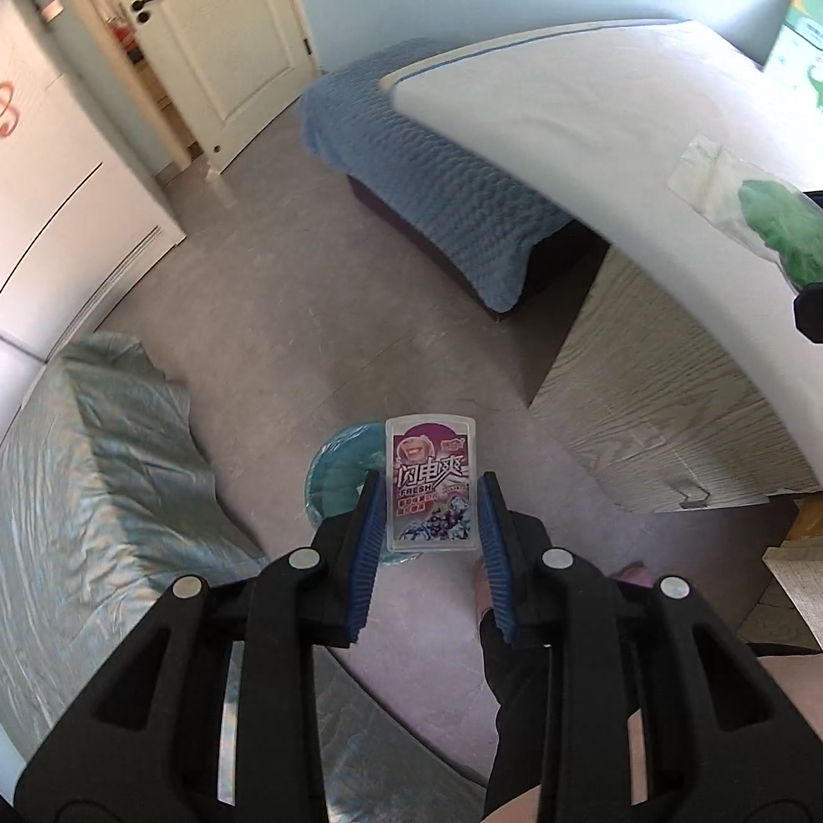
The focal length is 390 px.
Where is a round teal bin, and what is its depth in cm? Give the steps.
Location: (338, 469)
Edge pixels: (307, 514), (383, 423)
Size in the image = √((383 − 307)² + (514 − 423)²) = 119 px
True size ≈ 20.5 cm
Depth = focal length × true size ÷ size in the image = 390 × 20.5 ÷ 119 = 67.2 cm
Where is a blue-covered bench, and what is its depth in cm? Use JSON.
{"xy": [442, 183], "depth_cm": 62.5}
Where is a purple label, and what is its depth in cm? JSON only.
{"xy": [430, 483], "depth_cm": 12.1}
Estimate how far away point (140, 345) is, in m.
0.866
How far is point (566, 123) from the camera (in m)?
0.213
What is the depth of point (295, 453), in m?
0.913
